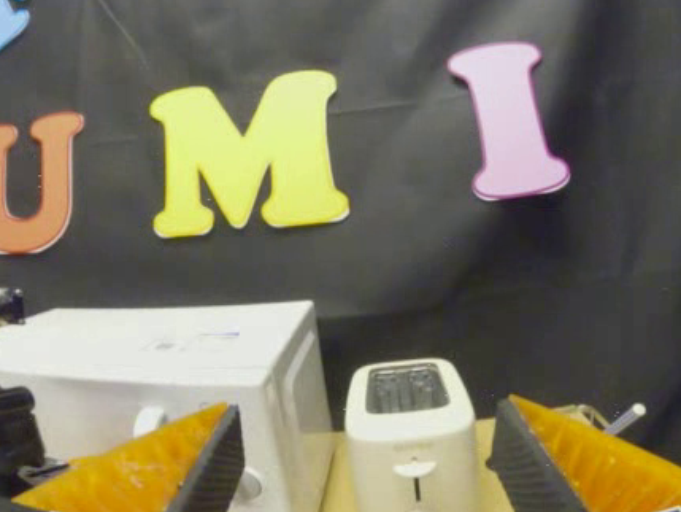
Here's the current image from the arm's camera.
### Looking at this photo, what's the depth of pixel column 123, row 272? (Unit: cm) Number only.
88.9

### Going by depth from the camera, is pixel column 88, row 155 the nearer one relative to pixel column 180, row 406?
No.

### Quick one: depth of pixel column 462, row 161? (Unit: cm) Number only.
82.0

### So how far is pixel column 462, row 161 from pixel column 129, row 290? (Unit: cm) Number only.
65.2

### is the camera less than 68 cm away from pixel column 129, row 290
No.

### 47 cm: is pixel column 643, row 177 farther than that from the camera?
Yes.

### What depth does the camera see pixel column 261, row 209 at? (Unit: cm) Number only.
86.9

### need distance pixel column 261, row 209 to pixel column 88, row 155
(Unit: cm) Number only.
37.1

